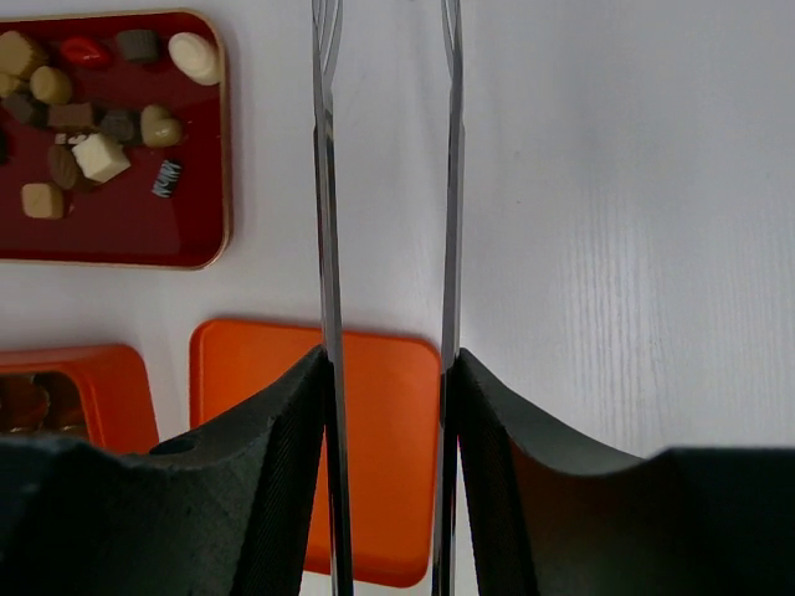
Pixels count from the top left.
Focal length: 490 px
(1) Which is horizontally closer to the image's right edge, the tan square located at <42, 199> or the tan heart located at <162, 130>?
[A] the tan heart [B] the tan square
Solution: A
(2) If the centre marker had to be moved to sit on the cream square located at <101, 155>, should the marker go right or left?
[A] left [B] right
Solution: A
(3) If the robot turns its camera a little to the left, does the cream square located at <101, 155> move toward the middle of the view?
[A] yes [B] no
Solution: A
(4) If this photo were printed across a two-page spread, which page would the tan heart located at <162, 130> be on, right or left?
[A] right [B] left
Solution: B
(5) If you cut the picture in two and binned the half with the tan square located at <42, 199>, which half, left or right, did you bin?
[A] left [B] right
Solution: A
